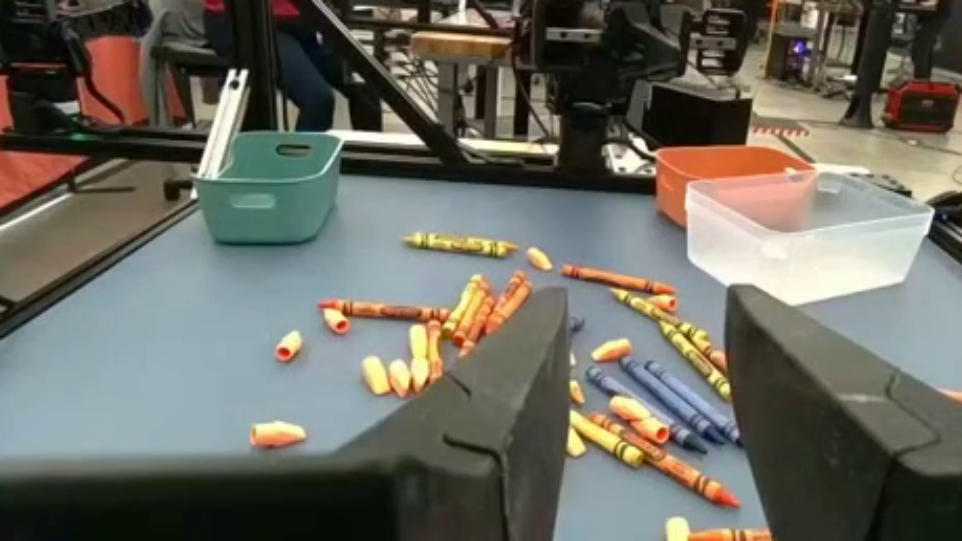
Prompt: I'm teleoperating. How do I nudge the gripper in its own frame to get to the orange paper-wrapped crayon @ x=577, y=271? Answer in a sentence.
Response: Move the gripper 1.5 cm to the left, 18.3 cm down and 40.8 cm forward.

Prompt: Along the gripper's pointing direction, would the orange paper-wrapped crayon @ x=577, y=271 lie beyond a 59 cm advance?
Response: No.

